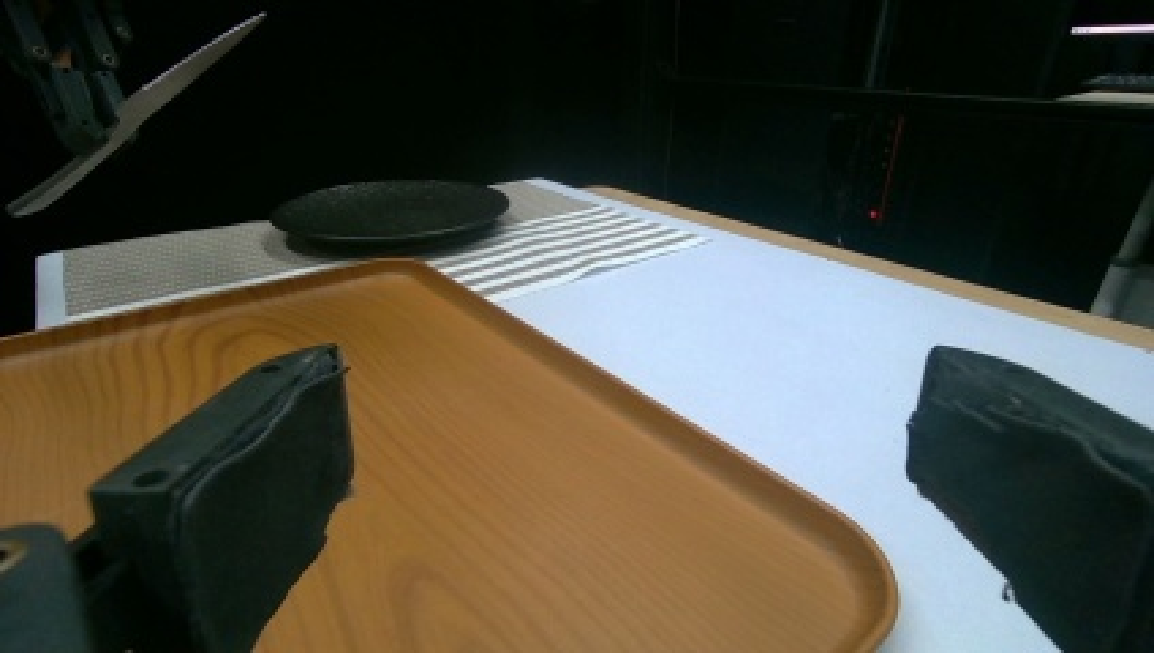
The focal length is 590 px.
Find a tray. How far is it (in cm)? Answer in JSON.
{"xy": [515, 450], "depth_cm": 24.9}
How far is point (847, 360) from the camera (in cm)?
33.5
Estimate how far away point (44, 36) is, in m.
0.314
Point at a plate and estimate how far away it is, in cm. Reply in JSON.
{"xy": [387, 210], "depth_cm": 57.0}
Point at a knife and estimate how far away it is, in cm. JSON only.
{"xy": [137, 104], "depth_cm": 31.9}
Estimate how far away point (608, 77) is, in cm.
104.6
